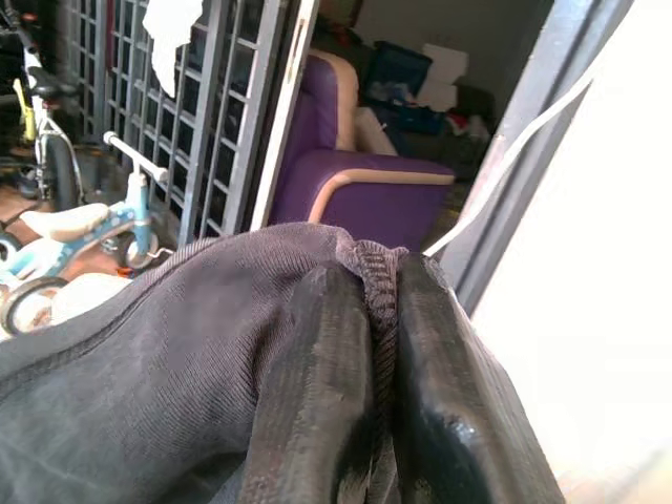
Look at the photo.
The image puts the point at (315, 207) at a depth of one hundred forty-two centimetres.
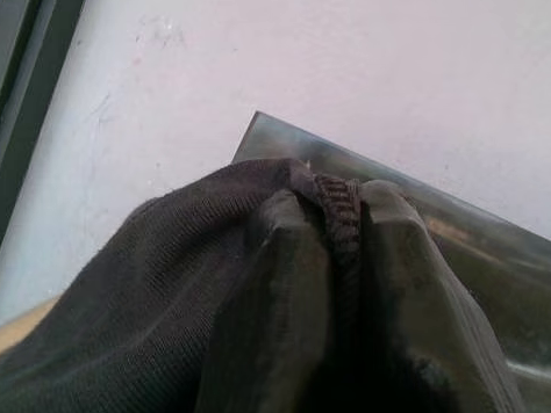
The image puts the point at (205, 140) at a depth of sixty centimetres.
